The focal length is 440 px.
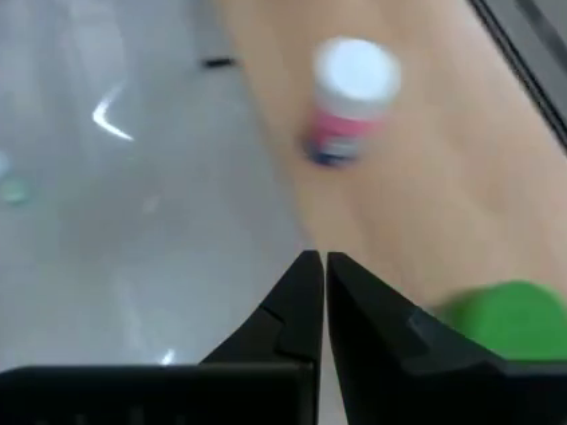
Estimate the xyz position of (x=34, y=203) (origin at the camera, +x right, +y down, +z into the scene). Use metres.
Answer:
(-0.229, -0.009, 0.404)

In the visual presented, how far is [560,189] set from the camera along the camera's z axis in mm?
281

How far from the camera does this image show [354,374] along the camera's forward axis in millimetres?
86

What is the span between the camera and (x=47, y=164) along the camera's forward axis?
1.373 feet

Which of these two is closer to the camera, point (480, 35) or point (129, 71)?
point (480, 35)

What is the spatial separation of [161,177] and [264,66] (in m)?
0.175

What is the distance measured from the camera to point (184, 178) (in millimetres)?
424

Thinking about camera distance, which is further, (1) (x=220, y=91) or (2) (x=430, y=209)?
(1) (x=220, y=91)

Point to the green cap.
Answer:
(514, 323)

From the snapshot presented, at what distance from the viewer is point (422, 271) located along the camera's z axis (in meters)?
0.255

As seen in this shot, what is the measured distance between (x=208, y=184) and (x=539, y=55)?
5.657 feet

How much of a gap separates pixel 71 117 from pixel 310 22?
266mm

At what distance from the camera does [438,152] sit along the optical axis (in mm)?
285

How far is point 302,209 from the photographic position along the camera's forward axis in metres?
0.264

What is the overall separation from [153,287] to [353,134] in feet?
0.785

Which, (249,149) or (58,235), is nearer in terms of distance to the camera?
(58,235)

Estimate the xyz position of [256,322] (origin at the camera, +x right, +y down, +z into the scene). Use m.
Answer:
(-0.004, 0.018, 0.071)

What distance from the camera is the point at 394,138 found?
285 millimetres
